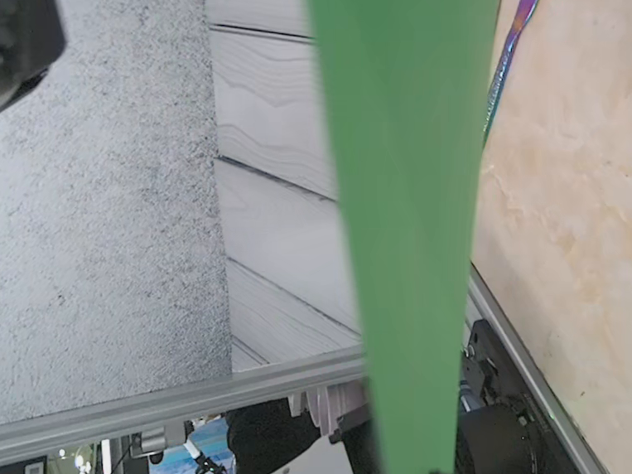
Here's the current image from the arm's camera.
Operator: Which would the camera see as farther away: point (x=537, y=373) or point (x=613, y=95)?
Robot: point (x=537, y=373)
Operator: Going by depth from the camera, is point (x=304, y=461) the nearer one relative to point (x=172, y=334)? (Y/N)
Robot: Y
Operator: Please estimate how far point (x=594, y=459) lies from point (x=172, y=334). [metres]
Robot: approximately 0.487 metres
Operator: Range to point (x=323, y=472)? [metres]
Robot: approximately 0.394 metres
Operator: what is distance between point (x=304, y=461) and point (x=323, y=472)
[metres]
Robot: approximately 0.016 metres
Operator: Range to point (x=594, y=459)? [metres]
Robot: approximately 0.380 metres
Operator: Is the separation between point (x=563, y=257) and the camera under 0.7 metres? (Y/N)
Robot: Y
